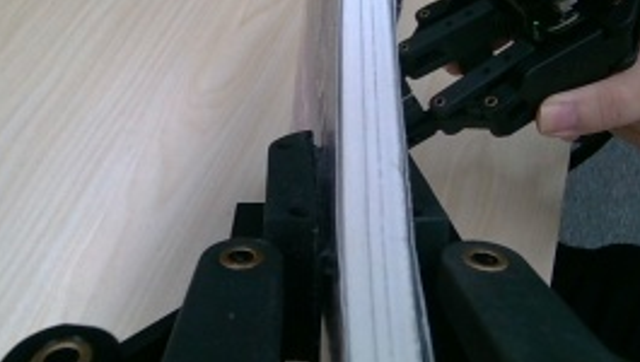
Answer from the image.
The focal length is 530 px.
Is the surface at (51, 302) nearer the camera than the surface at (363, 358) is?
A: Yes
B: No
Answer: B
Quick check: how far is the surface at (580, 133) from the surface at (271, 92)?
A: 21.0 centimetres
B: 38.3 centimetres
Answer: A
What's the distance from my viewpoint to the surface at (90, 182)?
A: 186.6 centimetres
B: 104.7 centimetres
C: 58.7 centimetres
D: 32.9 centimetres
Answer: D
